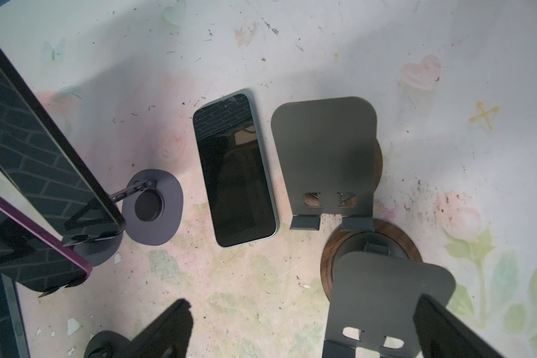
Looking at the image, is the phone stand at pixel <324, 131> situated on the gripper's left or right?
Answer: Should be right.
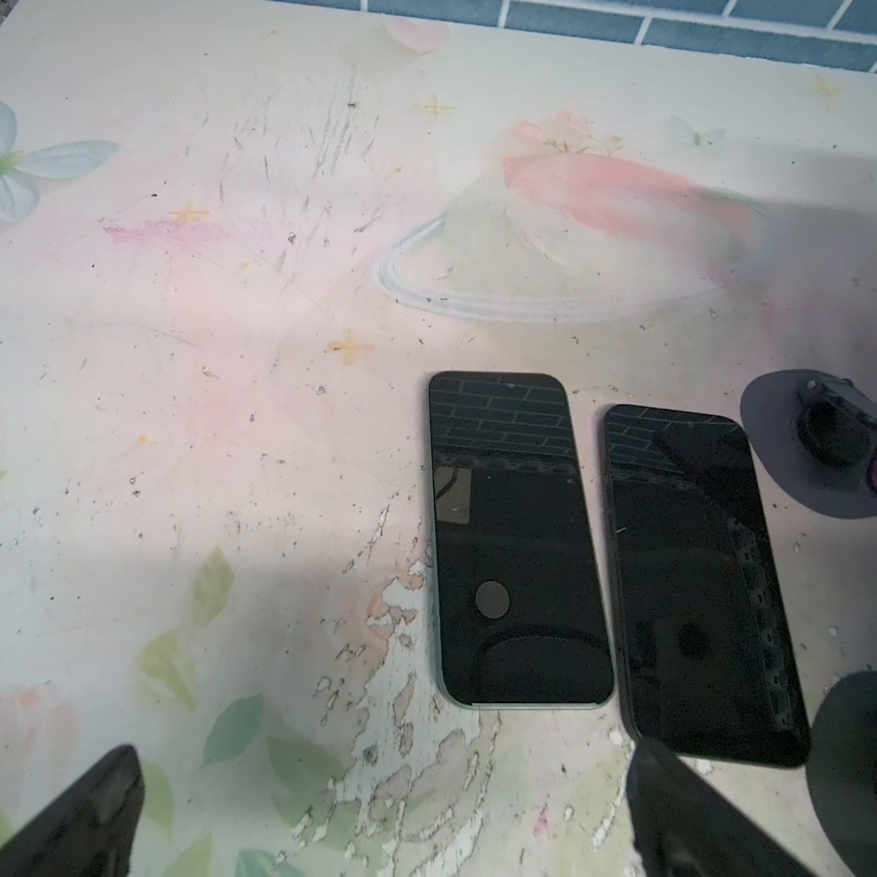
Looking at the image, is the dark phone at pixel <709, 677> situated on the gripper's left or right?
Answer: Should be right.
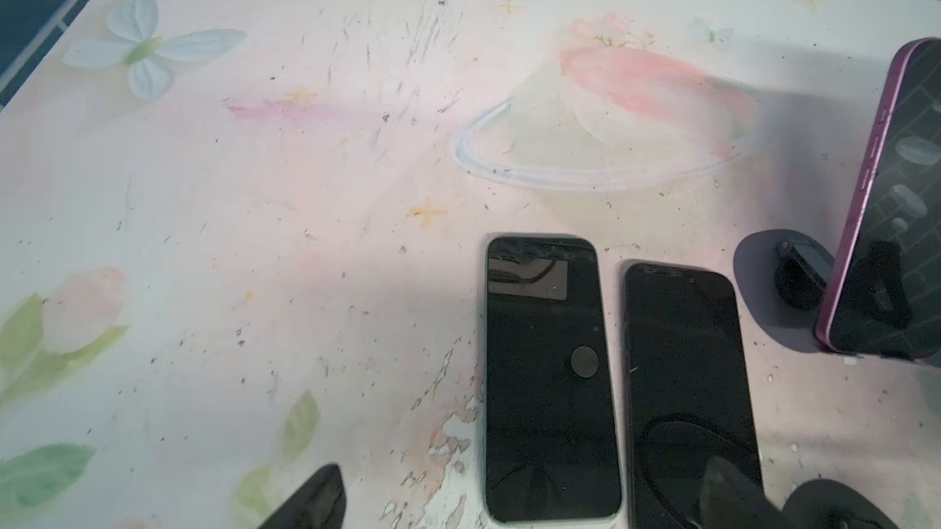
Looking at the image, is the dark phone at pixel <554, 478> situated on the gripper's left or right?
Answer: Should be right.
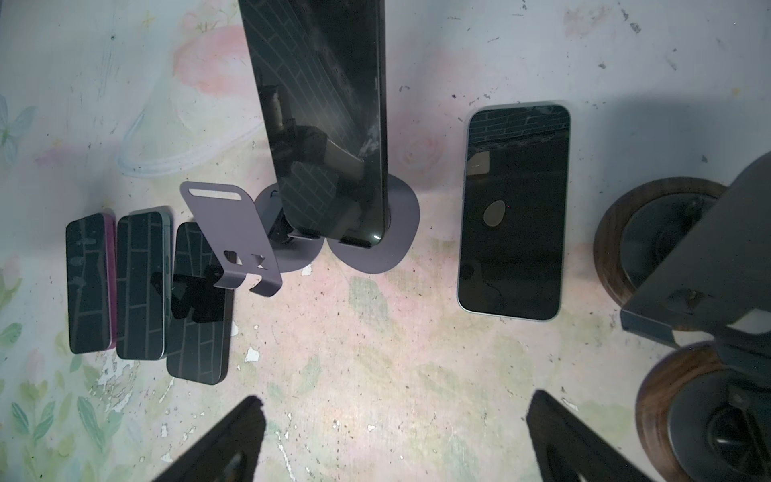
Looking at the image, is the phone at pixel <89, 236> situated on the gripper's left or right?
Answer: Should be left.
